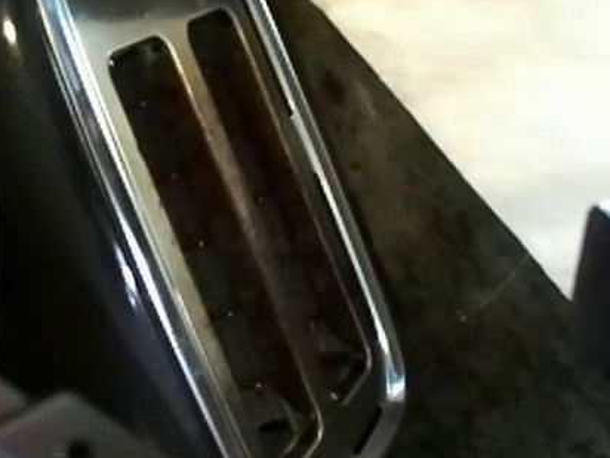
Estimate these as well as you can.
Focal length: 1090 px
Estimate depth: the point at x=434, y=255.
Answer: Approximately 42.6 centimetres.
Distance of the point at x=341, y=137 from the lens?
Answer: Approximately 42.3 centimetres.
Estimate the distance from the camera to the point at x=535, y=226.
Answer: Approximately 40.2 centimetres.
